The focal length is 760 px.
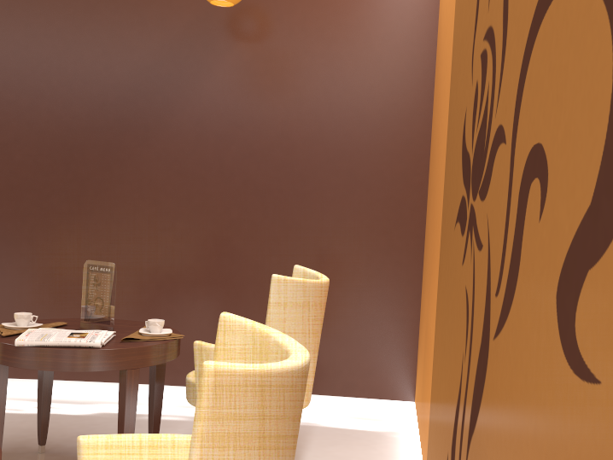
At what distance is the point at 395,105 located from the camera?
4.95 m

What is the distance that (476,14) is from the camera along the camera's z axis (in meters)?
2.38

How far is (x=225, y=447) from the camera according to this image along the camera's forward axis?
1463mm

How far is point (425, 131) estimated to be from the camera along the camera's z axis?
16.2ft

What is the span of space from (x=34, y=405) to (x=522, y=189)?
4219 millimetres

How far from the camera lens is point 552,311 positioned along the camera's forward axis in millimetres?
1043

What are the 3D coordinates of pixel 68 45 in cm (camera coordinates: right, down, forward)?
(-155, -121, 504)

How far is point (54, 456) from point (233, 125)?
229cm

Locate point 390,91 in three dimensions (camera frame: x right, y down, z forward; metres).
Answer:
(0.55, -0.91, 4.95)

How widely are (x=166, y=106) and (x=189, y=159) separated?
382mm

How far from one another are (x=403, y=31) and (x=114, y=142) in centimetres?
204

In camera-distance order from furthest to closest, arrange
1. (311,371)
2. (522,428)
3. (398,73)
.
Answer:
(398,73) > (311,371) > (522,428)

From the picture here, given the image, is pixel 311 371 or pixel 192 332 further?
pixel 192 332

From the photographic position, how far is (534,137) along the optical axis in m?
1.26

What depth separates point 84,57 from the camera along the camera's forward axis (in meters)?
5.05

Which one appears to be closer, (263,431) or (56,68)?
(263,431)

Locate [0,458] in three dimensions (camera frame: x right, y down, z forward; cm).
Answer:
(-73, 54, 185)

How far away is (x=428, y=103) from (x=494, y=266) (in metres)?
3.43

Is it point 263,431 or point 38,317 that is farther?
point 38,317

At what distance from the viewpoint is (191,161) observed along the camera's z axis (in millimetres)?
5061

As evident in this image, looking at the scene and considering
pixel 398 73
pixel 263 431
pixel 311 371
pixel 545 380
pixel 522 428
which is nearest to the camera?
pixel 545 380

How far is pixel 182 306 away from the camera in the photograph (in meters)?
5.08

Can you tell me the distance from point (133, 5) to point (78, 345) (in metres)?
2.67
